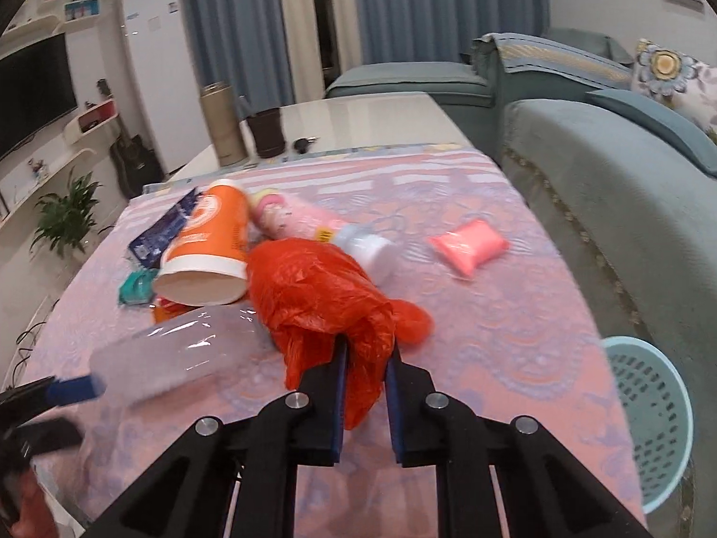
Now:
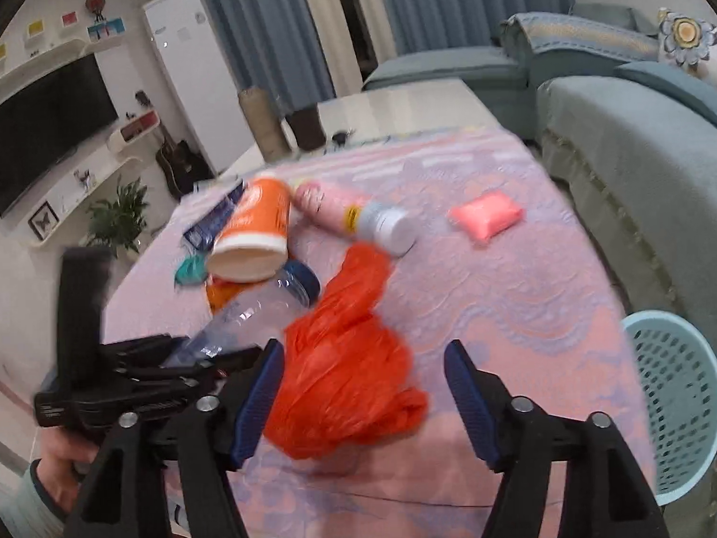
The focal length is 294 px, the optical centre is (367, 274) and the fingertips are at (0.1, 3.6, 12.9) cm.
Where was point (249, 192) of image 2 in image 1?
[205, 202]
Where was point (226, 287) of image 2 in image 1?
[176, 311]
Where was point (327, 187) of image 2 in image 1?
[295, 203]
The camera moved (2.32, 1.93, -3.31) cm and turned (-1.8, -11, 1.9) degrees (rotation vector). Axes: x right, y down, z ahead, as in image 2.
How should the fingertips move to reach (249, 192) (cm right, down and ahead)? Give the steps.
In image 1: (205, 202)
Lens distortion: too large to triangulate
Depth by eye ~ 29.1 cm
Right of the camera ~ -12.7 cm
Down from the camera ~ -8.8 cm
From the fingertips = (right, down, depth) - fingertips = (-12.7, -8.8, 29.1) - (0.1, 3.6, 12.9) = (-12.8, -12.4, 16.2) cm
Between the fingers? no
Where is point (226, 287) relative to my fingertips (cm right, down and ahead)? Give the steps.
In image 1: (176, 311)
Lens distortion: too large to triangulate
Depth by eye ~ 29.6 cm
Right of the camera ~ -15.4 cm
Down from the camera ~ 1.5 cm
From the fingertips = (right, down, depth) - fingertips = (-15.4, 1.5, 29.6) - (0.1, 3.6, 12.9) = (-15.5, -2.1, 16.7) cm
Between the fingers? no
